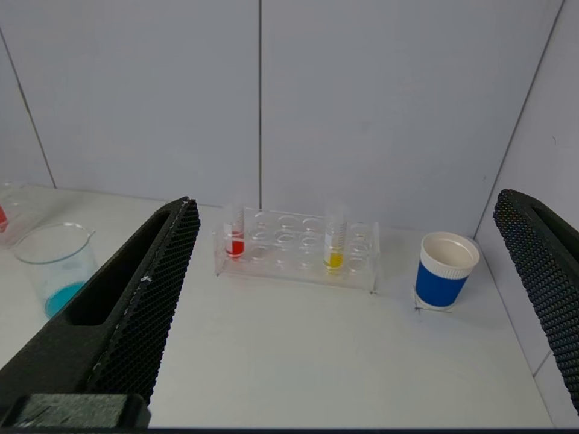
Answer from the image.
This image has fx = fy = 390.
Input: Which is nearer to us in this shot, the point at (436, 133) or the point at (110, 165)?
Output: the point at (436, 133)
Input: Give me the depth of the point at (181, 345).
Output: 484 mm
Input: So how far away from us is the point at (180, 193) in this picture?
Output: 743 mm
Input: For the log: distance between the point at (181, 345) and the point at (110, 165)?
Output: 401 mm
